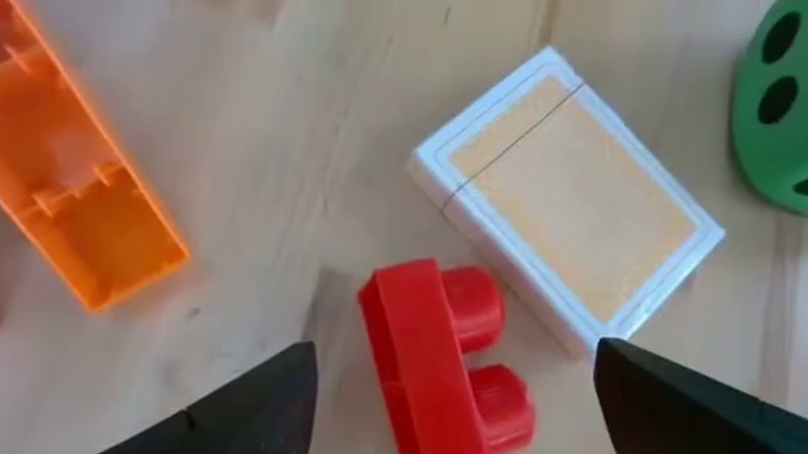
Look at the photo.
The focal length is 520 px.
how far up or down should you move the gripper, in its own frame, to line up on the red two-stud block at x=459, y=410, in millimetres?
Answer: Move the gripper 26 mm down.
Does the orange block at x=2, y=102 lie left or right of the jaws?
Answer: Going by the photo, left.
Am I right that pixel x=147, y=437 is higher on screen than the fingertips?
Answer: No.
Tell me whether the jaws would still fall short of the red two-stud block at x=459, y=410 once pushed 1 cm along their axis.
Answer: yes
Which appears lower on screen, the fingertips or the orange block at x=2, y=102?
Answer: In the photo, the fingertips appear lower than the orange block at x=2, y=102.
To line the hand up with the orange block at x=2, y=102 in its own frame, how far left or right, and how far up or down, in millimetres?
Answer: Shift 117 mm left and 53 mm up.
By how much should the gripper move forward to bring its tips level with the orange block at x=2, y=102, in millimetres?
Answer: It's 42 mm.
